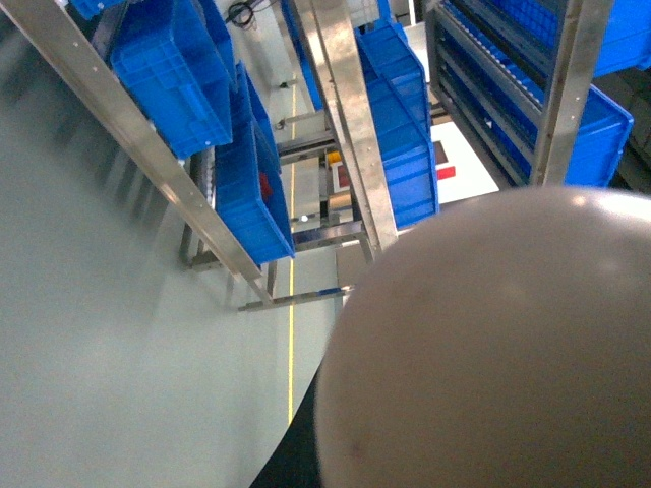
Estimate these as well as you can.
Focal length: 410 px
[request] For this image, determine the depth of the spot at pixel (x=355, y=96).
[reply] 97.8 cm
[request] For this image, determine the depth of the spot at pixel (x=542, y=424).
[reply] 6.7 cm
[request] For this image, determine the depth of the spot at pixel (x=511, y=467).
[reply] 6.7 cm
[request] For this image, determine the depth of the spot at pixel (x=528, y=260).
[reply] 8.1 cm
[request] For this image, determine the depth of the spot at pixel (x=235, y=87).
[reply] 149.5 cm
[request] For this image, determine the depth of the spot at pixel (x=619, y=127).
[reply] 112.0 cm
